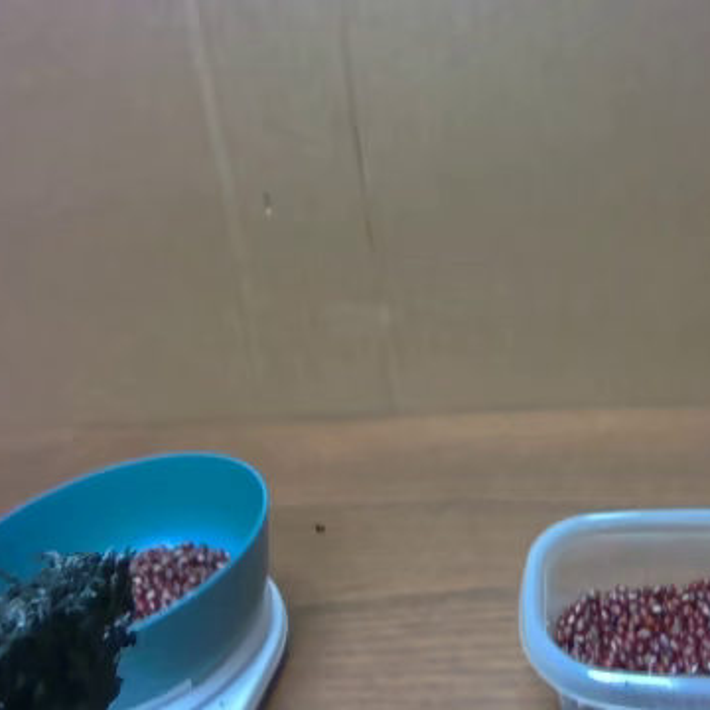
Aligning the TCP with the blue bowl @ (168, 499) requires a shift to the left.
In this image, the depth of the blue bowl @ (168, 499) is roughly 41.2 cm.
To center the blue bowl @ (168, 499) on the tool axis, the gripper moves 18.1 cm left and 18.7 cm down.
